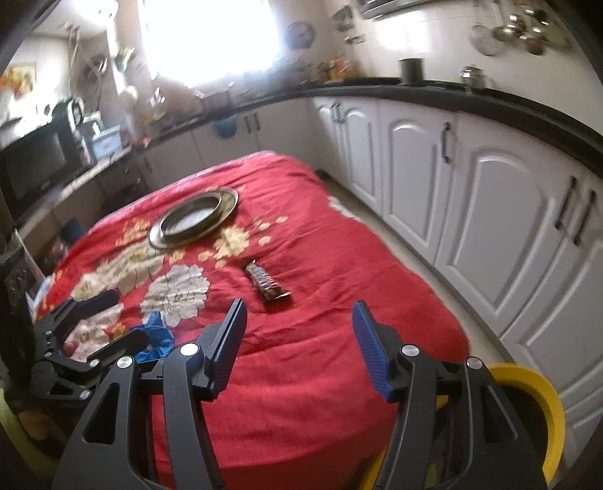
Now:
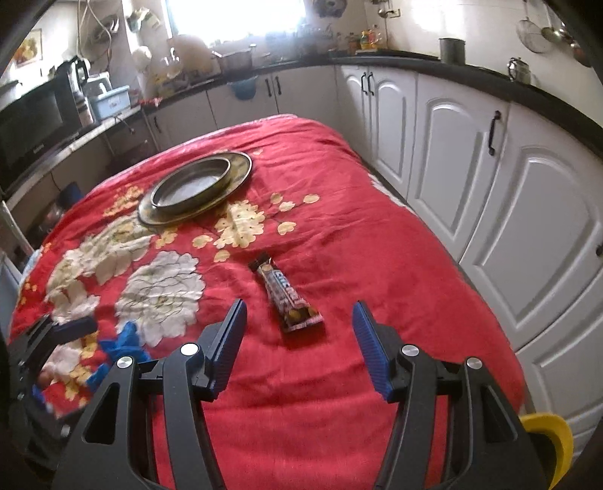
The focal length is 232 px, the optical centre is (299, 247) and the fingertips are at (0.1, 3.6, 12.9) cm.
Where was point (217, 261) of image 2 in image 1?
[217, 267]
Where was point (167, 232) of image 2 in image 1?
[177, 252]
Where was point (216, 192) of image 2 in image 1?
[212, 221]
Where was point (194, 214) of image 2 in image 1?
[196, 238]
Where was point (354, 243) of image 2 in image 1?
[310, 245]
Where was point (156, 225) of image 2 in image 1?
[166, 248]
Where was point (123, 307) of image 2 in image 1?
[146, 306]
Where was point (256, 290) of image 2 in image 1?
[245, 281]
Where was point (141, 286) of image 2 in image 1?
[160, 289]
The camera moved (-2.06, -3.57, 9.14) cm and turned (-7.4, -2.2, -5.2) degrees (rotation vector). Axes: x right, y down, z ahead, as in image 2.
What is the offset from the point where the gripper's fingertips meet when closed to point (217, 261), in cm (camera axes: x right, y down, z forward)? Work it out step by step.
Match in image 1: (217, 267)
Lens distortion: small
Without the rotation = (217, 267) rotated by (7.4, 2.2, 5.2) degrees = (227, 230)
Parallax in y = 230 - 261 = -31 px
Pixels from centre = 230 - 247 = -17 px
Depth = (focal length * move down - pixels from centre * move ahead) / parallax = (232 * (-3.57) - (-17) * 9.14) / (-31) = (-828.24 - (-155.38)) / (-31) = -672.86 / (-31) = 21.7 cm
Right of the camera ≈ -8.1 cm
Down from the camera ≈ 1.3 cm
Offset = (right, down, depth) - fingertips = (-8.1, 1.3, 21.7) - (0.1, 3.6, 12.9) = (-8.2, -2.3, 8.8) cm
Would closing now pinch that exact spot? no
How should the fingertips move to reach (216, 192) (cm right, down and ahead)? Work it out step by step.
Match in image 1: (212, 221)
Lens distortion: too large to triangulate
Depth ≈ 29.0 cm
Right of the camera ≈ -11.1 cm
Down from the camera ≈ -7.5 cm
Offset = (right, down, depth) - fingertips = (-11.1, -7.5, 29.0) - (0.1, 3.6, 12.9) = (-11.2, -11.1, 16.1) cm
Would closing now pinch that exact spot? no
